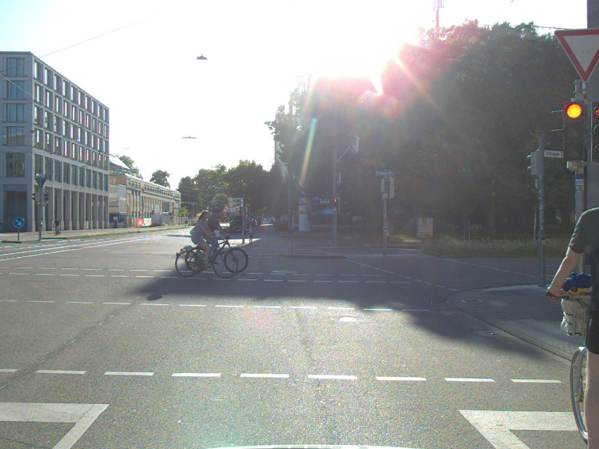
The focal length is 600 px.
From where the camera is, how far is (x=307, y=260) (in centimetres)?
2304

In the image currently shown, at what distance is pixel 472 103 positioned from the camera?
52.8 metres

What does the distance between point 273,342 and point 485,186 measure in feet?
148

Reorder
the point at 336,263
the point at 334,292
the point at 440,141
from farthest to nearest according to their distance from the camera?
the point at 440,141 > the point at 336,263 > the point at 334,292

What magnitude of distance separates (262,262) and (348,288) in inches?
300

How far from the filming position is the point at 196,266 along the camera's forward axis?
16.6 m

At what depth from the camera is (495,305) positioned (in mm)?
11660

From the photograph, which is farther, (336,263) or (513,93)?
(513,93)

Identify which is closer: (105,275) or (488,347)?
(488,347)

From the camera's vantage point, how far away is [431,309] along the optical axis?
11490 millimetres

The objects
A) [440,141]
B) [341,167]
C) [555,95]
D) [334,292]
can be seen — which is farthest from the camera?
[555,95]

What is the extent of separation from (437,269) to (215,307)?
10.6m

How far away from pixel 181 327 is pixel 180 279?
7.08 meters

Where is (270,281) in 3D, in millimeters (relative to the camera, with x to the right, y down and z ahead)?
(-764, 1431, 16043)

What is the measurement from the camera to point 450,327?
962 centimetres

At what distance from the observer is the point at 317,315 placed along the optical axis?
10.4m

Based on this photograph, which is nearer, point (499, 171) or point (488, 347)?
point (488, 347)

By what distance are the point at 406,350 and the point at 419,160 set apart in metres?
36.6

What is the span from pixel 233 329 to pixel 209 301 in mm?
3031

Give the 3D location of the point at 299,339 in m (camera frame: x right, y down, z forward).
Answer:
(0.00, 1.48, 8.19)

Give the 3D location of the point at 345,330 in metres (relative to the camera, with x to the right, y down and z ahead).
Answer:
(0.68, 1.52, 9.06)

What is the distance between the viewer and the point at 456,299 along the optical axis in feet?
42.0

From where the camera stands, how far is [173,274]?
1632 centimetres
